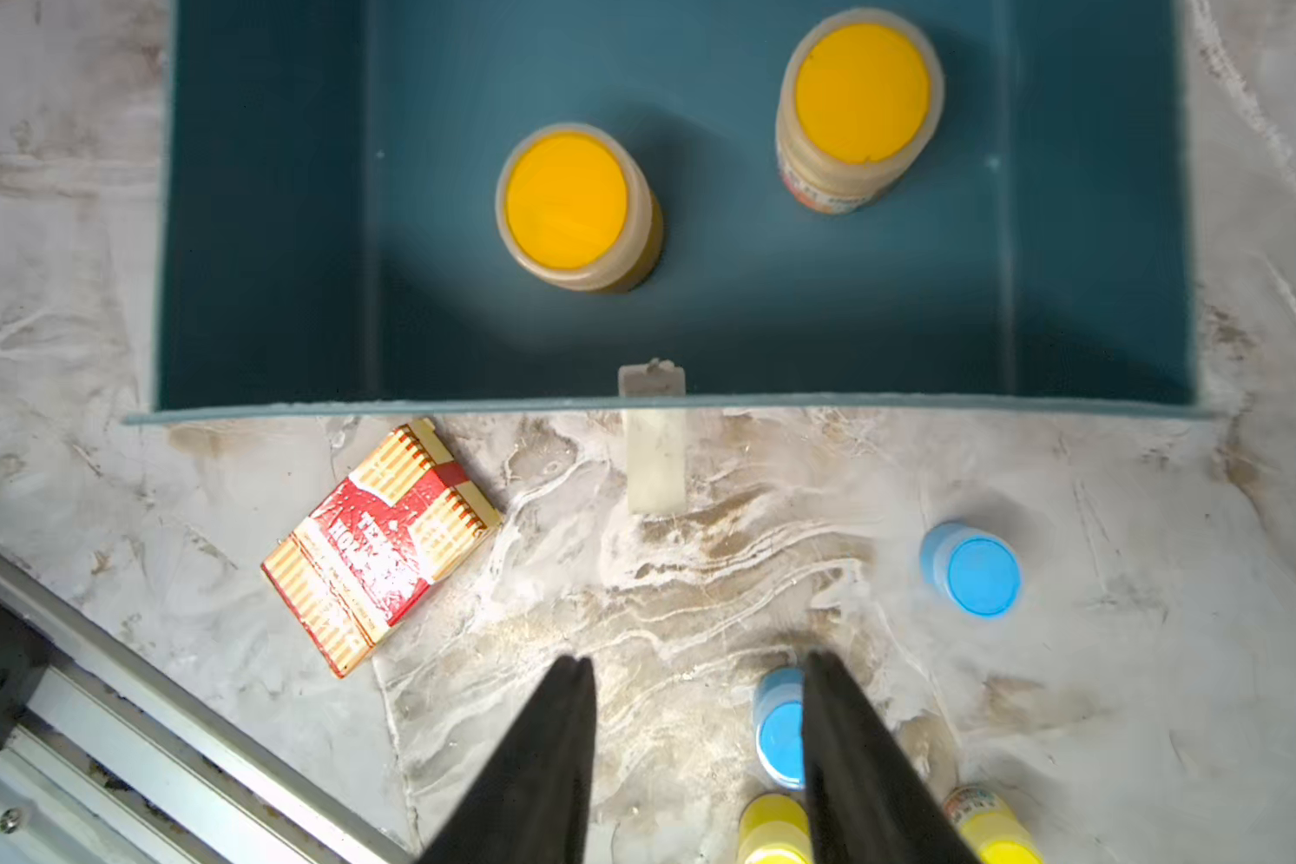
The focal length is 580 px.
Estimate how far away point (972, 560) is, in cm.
24.3
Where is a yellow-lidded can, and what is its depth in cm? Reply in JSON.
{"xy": [581, 221], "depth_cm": 12.7}
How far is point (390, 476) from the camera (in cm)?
28.0
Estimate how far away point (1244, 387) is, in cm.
27.6
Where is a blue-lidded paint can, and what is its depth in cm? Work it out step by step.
Location: (968, 562)
Edge pixels: (952, 600), (990, 534)
Apparent size = √((990 − 952)² + (600 − 534)²) = 76 px
Actual size ≈ 3.0 cm
Depth = focal length × actual size ÷ apparent size = 580 × 3.0 ÷ 76 = 22.9 cm
